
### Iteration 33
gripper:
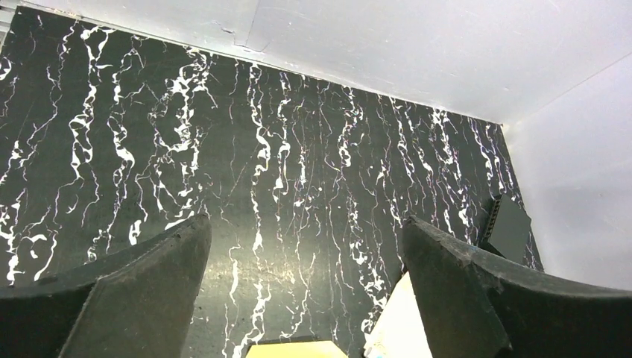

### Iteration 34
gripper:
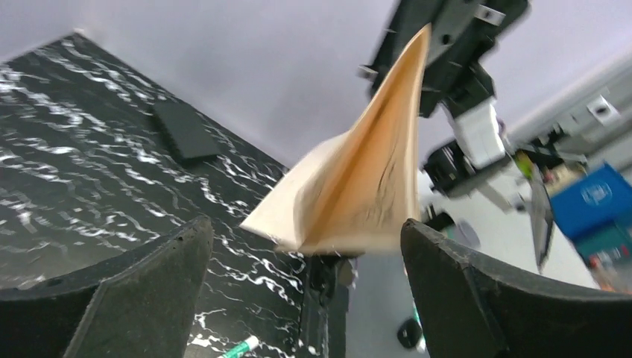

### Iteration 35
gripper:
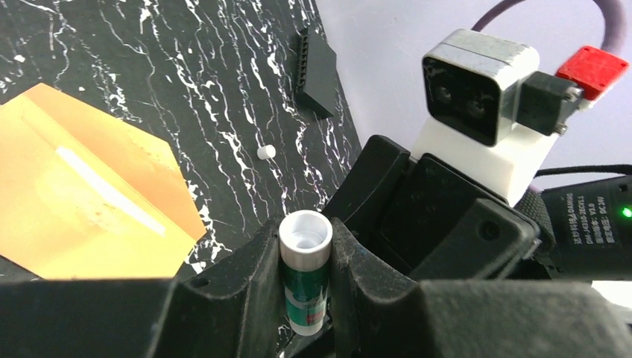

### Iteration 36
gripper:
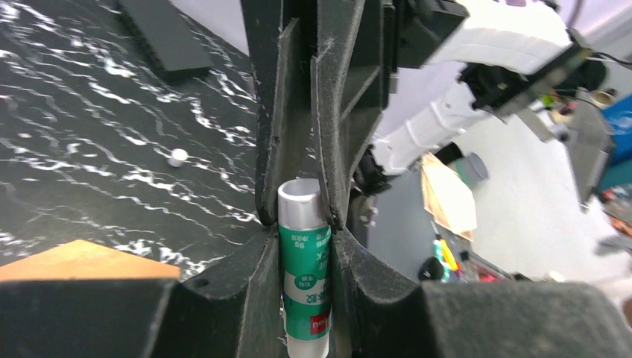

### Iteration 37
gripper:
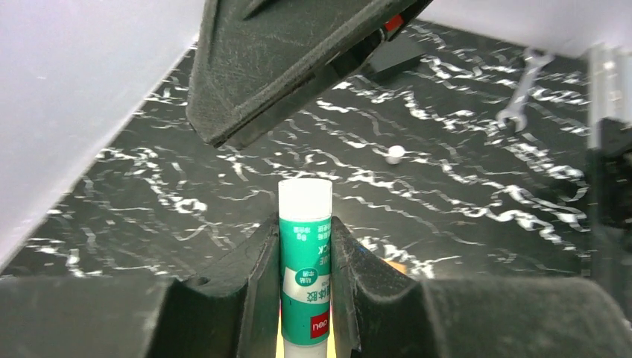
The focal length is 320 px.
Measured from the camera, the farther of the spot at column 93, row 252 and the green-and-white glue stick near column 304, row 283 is the spot at column 93, row 252.
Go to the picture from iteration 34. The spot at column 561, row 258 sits 2116 mm from the camera.
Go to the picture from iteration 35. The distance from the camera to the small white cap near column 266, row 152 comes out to 498 mm.
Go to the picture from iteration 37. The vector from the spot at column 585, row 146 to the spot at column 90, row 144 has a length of 774 mm.
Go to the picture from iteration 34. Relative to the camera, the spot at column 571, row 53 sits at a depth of 712 mm.
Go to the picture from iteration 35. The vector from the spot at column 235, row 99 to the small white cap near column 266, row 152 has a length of 92 mm.
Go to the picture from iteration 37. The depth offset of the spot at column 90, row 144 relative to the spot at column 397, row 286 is 420 mm.
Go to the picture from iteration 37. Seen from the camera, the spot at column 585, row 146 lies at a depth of 504 mm.
